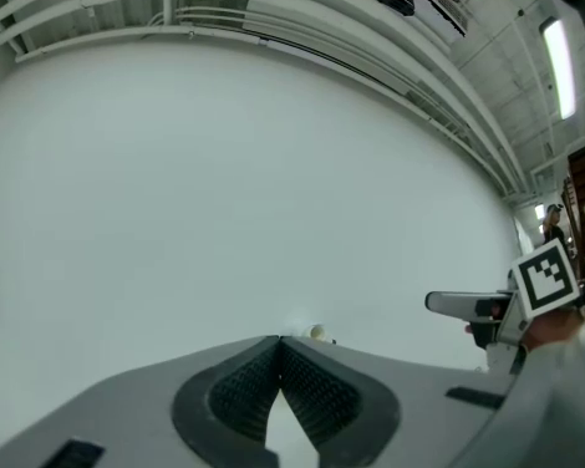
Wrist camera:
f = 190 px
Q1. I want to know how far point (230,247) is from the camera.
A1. approximately 19.1 inches

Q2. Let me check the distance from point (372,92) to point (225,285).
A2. approximately 61.8 inches

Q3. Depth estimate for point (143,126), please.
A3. approximately 19.1 inches

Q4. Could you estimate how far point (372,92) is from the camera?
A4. approximately 45.6 inches

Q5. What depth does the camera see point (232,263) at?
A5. approximately 18.6 inches

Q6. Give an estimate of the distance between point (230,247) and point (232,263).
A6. approximately 1.7 inches

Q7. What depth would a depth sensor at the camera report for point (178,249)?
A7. approximately 17.0 inches

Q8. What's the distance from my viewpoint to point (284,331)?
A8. approximately 18.5 inches

